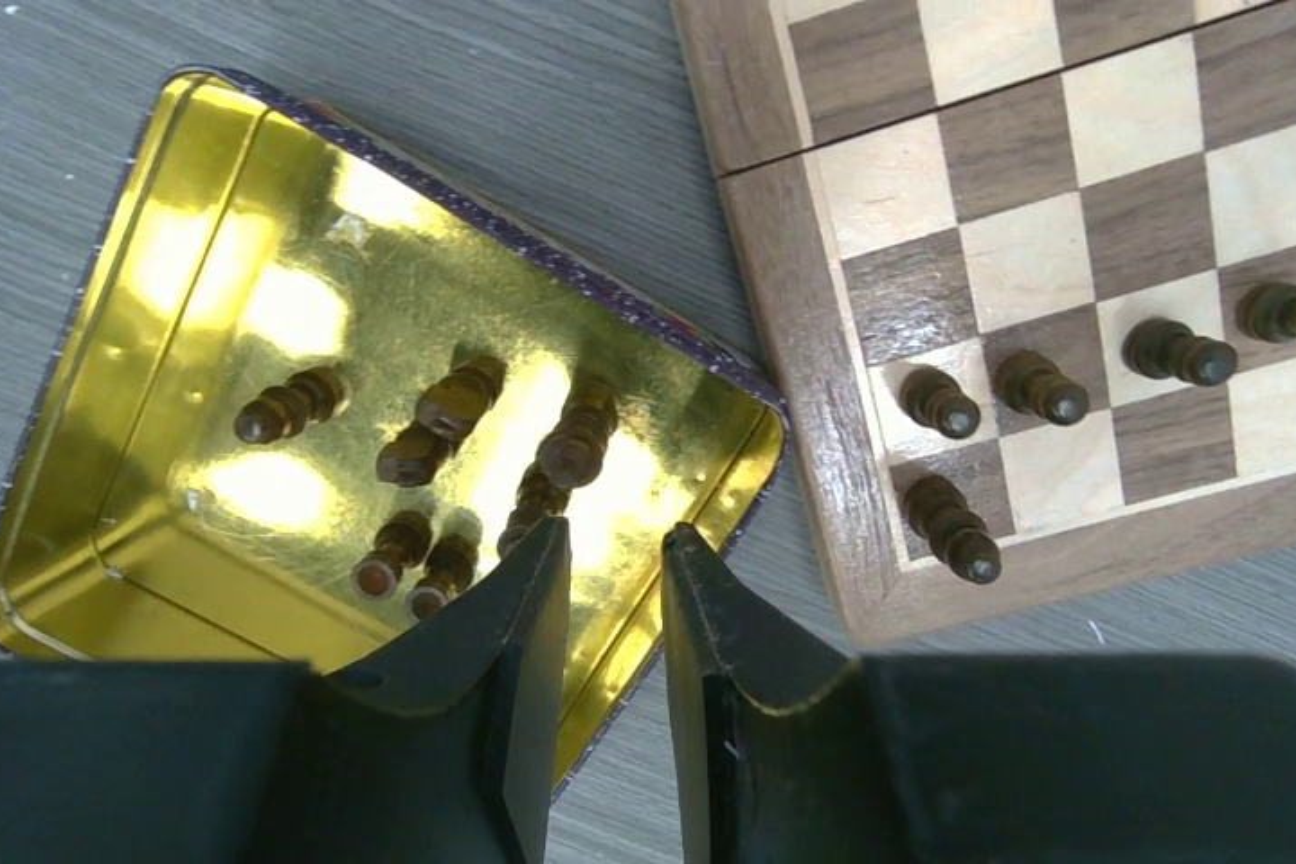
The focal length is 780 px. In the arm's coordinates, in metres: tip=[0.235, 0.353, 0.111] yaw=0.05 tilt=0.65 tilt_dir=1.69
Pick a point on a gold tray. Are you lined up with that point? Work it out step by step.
Gold tray: pixel (144, 236)
Where the gripper would land if lowered vertically: (631, 433)
Error right in the picture ≈ -0.121 m
Error up in the picture ≈ 0.058 m
Picture right, in the arm's axes = (cos(yaw), sin(yaw)) = (cos(0.05), sin(0.05)) = (0.999, 0.050)
Picture up, in the arm's axes = (-sin(yaw), cos(yaw)) = (-0.050, 0.999)
Move = error right × picture right + error up × picture up = -0.121 × (0.999, 0.050) + 0.058 × (-0.050, 0.999) = (-0.124, 0.052) m
Goal = tip + move = (0.235, 0.353) + (-0.124, 0.052) = (0.111, 0.405) m
Distance to move = √((-0.124)² + 0.052²) = 0.134 m
Lined up (within 0.02 m)? 0.134 ≥ 0.02, so no
